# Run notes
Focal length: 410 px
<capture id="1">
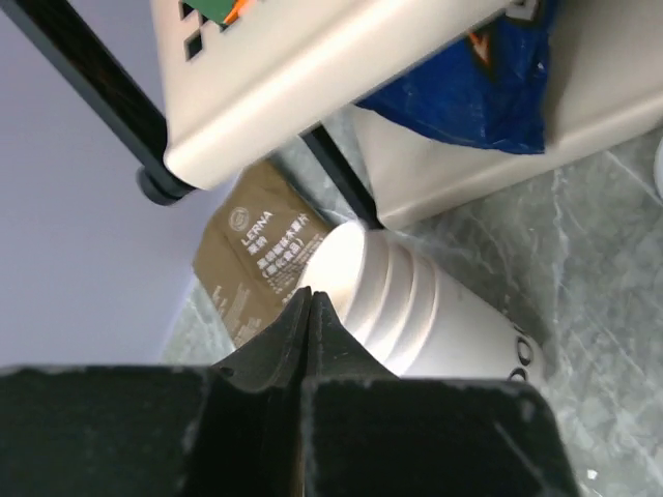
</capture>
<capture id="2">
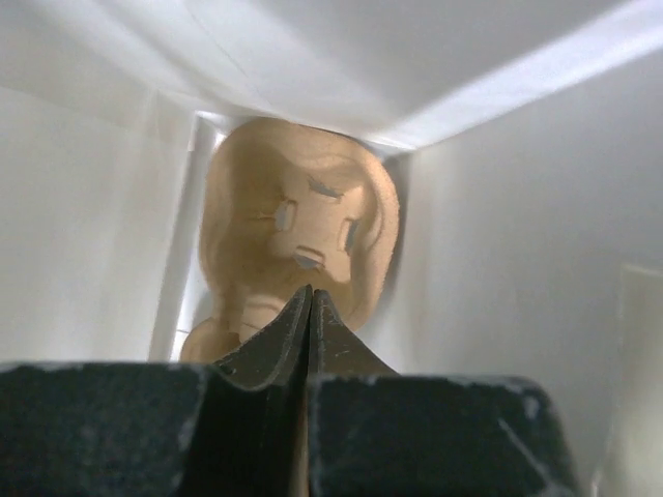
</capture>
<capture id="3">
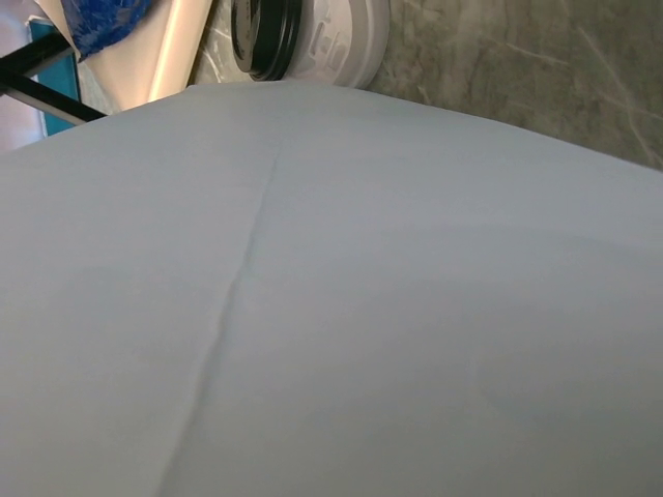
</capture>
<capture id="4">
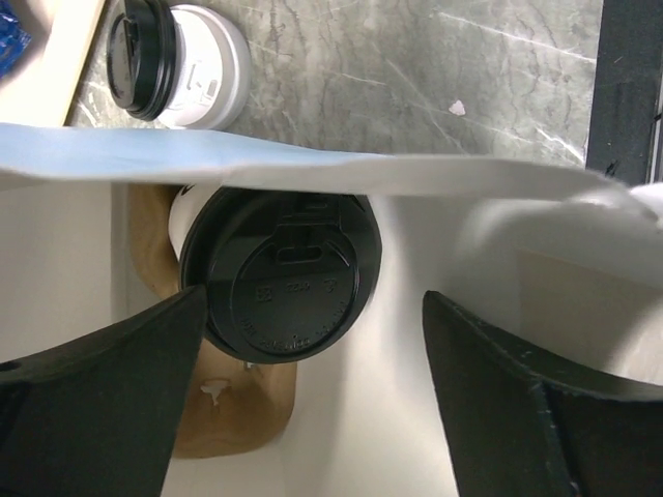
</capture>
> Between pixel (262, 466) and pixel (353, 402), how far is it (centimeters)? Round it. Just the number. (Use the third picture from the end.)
4
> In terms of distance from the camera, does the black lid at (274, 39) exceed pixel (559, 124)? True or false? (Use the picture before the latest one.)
True.
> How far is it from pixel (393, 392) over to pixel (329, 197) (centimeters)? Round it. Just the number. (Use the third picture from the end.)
22
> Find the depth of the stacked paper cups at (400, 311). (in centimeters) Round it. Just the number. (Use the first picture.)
20
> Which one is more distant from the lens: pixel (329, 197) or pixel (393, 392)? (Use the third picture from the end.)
pixel (329, 197)
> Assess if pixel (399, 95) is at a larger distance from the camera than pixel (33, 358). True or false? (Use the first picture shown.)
False.
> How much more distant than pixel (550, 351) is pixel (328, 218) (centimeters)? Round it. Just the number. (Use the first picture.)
13
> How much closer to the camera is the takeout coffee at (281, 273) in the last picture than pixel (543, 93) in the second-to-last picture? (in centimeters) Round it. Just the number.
4
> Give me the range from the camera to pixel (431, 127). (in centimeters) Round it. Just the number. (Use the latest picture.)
26
